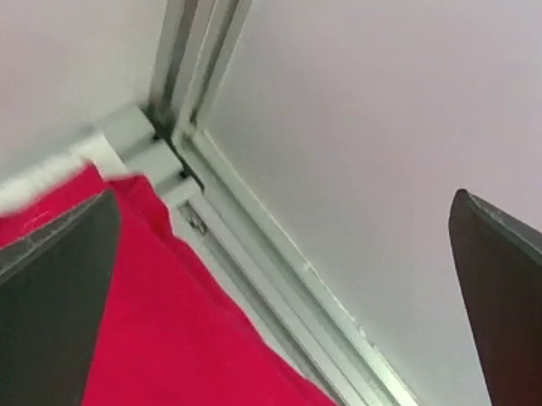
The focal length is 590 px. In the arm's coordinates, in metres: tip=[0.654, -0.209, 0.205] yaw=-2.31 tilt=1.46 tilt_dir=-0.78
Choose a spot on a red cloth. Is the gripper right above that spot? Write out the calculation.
Red cloth: pixel (192, 403)
Spot straight below the gripper: (177, 364)
Error right in the image ≈ 0.009 m
Error up in the image ≈ -0.017 m
Image right, in the arm's axes = (cos(yaw), sin(yaw)) = (cos(-2.31), sin(-2.31)) = (-0.674, -0.739)
Image up, in the arm's axes = (-sin(yaw), cos(yaw)) = (0.739, -0.674)
Move = error right × image right + error up × image up = 0.009 × (-0.674, -0.739) + (-0.017) × (0.739, -0.674) = (-0.019, 0.005) m
Goal = tip + move = (0.654, -0.209) + (-0.019, 0.005) = (0.635, -0.204) m
Distance to move = √((-0.019)² + 0.005²) = 0.01965 m
Lined up (within 0.02 m)? 0.01965 < 0.02, so yes
